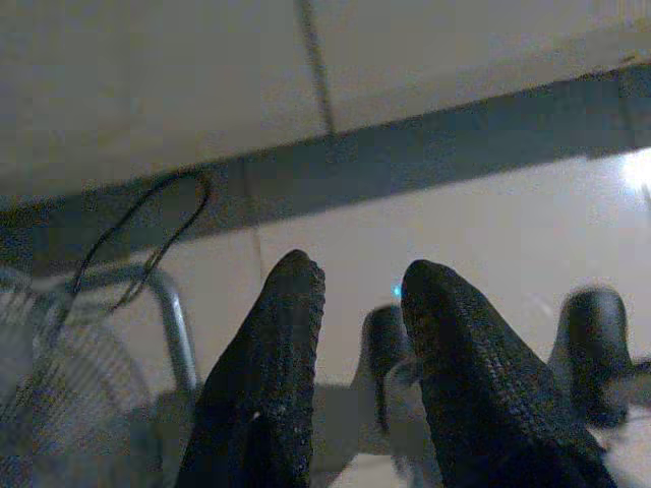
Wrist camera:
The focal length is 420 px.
line length the surface at [461, 346] to the surface at [213, 183]: 23.6 in
line length the surface at [261, 323] to the surface at [125, 400]: 23.9 in
line length the surface at [334, 124] to the surface at [271, 46]: 8.2 in
the surface at [125, 400] camera depth: 22.7 in
depth to the surface at [461, 346]: 2.8 in
